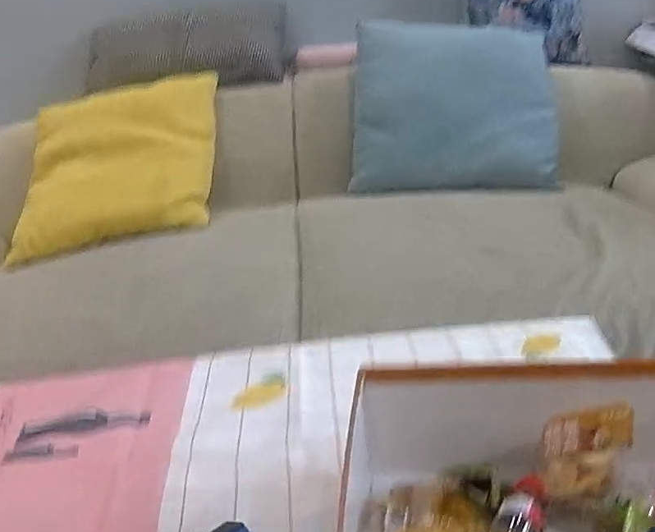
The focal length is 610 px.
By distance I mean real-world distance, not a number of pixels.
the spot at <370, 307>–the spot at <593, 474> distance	1.5 ft
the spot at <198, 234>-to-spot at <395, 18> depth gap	1.2 ft
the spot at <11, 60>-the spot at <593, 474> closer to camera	the spot at <593, 474>
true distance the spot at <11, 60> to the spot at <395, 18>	3.4 ft
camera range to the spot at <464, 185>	4.1 ft
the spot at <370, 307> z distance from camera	2.7 ft
